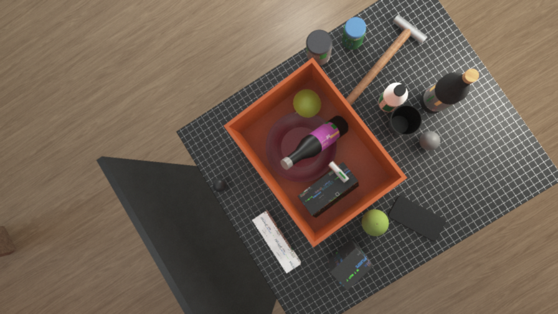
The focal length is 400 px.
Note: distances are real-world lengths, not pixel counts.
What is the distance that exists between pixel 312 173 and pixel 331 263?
26.5 cm

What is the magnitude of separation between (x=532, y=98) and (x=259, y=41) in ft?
4.576

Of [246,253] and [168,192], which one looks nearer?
[168,192]

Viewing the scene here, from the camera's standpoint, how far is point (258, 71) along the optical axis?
209.0 centimetres

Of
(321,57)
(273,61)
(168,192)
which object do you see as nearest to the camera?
(321,57)

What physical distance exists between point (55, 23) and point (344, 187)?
1.992 metres

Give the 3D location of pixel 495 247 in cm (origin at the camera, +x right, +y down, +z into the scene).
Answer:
(105.1, 43.7, 193.3)

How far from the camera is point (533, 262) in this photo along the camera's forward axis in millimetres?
1913

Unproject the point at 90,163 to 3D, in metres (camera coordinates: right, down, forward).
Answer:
(-1.019, 0.035, 2.151)

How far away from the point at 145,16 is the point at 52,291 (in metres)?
1.563

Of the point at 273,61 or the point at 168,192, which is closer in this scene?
the point at 168,192

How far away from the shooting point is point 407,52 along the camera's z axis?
120.5 centimetres

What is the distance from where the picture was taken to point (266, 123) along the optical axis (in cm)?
123.1

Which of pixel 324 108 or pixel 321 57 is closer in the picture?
pixel 321 57

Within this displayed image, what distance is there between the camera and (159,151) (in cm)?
211.8

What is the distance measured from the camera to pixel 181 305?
3.521 feet

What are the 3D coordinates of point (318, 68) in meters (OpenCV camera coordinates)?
(0.105, -0.234, 1.056)

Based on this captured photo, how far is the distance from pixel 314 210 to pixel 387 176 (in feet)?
0.855

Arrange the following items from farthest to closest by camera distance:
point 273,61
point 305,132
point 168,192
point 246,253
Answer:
1. point 273,61
2. point 246,253
3. point 168,192
4. point 305,132

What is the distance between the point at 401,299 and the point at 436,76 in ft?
4.022

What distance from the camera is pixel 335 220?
113.0cm

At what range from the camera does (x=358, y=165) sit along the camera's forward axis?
1.198 meters

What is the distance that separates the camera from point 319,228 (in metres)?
1.199
